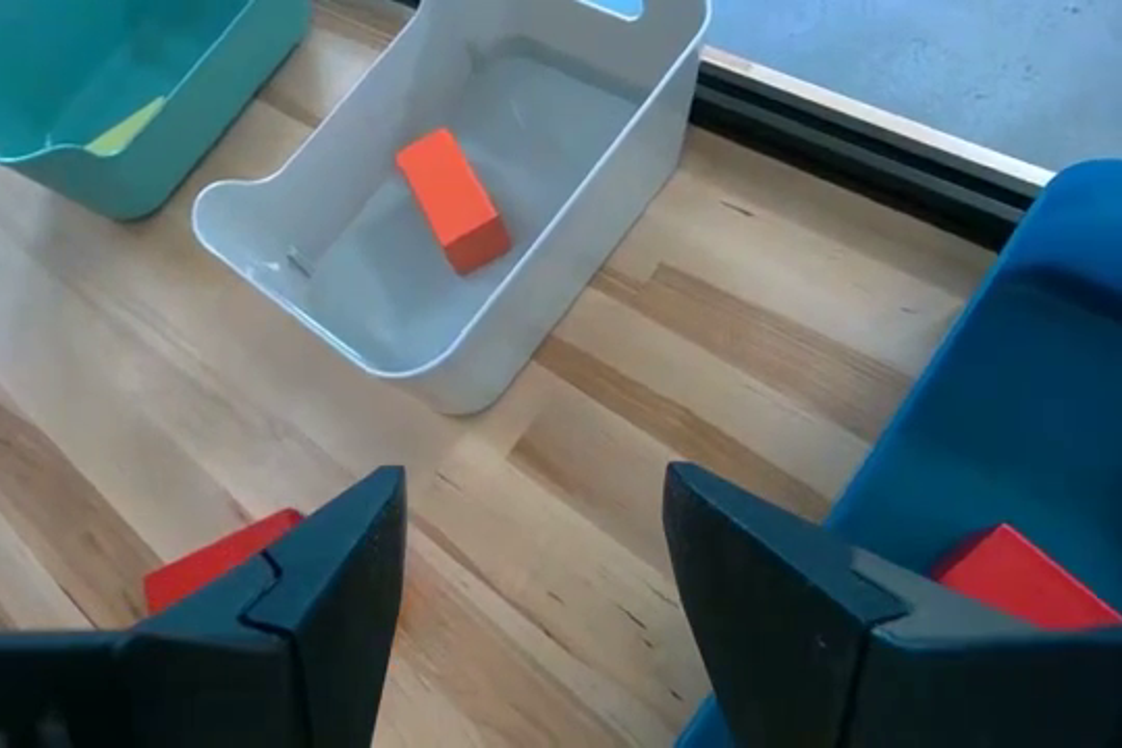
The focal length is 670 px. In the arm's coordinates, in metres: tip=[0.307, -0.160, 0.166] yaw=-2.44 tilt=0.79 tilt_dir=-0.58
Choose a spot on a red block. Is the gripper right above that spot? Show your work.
Red block: pixel (1027, 578)
Spot straight below the gripper: (628, 586)
Error right in the picture: about 0.124 m
Error up in the picture: about -0.003 m
Picture right, in the arm's axes = (cos(yaw), sin(yaw)) = (cos(-2.44), sin(-2.44)) = (-0.764, -0.645)
Picture up, in the arm's axes = (-sin(yaw), cos(yaw)) = (0.645, -0.764)
Move = error right * picture right + error up * picture up = 0.124 * (-0.764, -0.645) + (-0.003) * (0.645, -0.764) = (-0.097, -0.078) m
Goal = tip + move = (0.307, -0.160) + (-0.097, -0.078) = (0.210, -0.238) m
Distance to move = sqrt((-0.097)^2 + (-0.078)^2) = 0.124 m
Lined up (within 0.02 m)? 0.124 >= 0.02, so no
